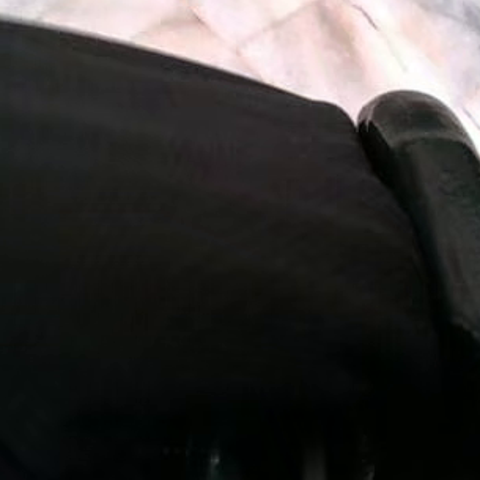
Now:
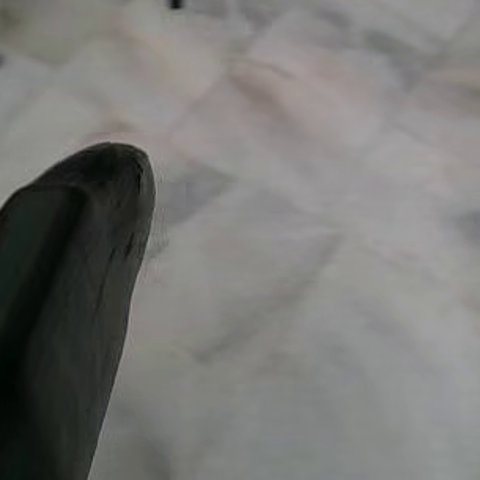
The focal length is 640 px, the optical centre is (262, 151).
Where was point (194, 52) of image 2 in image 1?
out of view
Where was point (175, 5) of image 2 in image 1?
out of view
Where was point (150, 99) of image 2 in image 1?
[232, 3]
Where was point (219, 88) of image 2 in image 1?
[302, 14]
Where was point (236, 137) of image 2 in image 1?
[303, 68]
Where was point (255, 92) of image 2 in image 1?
[336, 29]
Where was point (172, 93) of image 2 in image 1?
[255, 4]
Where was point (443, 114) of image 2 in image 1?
out of view
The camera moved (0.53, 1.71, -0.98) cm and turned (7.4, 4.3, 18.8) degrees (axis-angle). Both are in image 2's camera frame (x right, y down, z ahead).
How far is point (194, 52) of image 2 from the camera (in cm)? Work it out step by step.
Match in image 1: out of view, so can't triangulate
Depth by eye ~ 104.1 cm
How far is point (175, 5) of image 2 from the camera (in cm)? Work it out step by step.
Match in image 1: out of view, so can't triangulate
Depth by eye ~ 111.0 cm
